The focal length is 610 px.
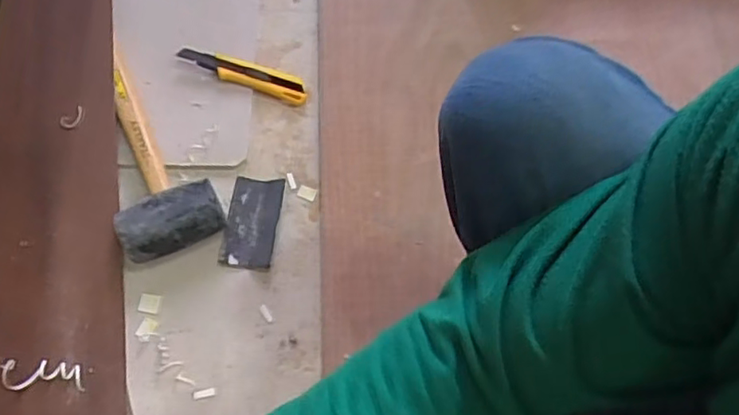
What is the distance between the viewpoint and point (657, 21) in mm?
828

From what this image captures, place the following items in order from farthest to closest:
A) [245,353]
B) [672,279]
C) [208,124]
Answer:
[208,124] → [245,353] → [672,279]

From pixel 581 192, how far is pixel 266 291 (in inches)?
18.28

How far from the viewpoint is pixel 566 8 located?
0.840 metres

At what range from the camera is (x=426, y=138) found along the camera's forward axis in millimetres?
785

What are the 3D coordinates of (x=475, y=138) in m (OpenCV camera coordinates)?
(0.062, -0.040, 0.359)

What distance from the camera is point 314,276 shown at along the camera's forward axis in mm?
731

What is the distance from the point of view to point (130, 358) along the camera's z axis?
68.6 cm

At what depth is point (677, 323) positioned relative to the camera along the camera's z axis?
0.278 metres

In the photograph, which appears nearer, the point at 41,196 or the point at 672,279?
the point at 672,279

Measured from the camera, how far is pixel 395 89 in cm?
81.7

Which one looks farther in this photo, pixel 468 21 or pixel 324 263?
pixel 468 21

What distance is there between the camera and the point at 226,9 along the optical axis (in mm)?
898

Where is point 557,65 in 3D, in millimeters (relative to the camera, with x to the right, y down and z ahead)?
(107, -81, 350)

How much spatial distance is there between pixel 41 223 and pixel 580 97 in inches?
25.58

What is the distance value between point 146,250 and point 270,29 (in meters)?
0.380

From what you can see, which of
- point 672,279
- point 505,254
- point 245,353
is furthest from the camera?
point 245,353

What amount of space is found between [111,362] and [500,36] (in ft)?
2.117

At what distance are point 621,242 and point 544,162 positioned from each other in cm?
7.8

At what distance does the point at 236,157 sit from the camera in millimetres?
786

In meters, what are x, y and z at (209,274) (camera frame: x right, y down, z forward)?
(-0.192, 0.081, 0.735)

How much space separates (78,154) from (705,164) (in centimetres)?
72.5

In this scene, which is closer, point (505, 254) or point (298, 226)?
point (505, 254)
